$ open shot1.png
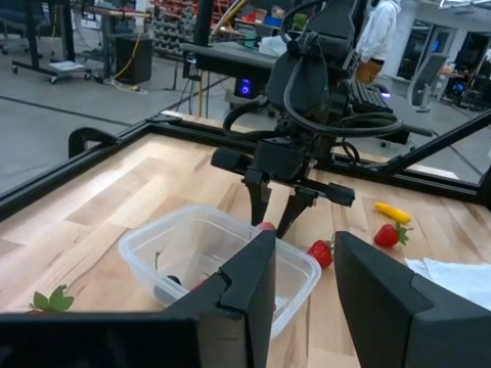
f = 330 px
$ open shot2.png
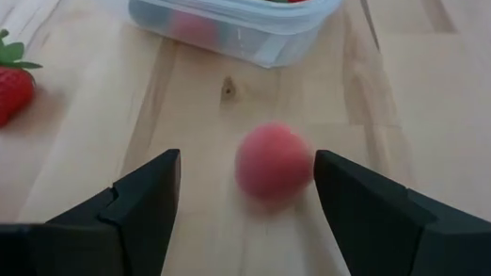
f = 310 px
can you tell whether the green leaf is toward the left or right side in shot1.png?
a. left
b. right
a. left
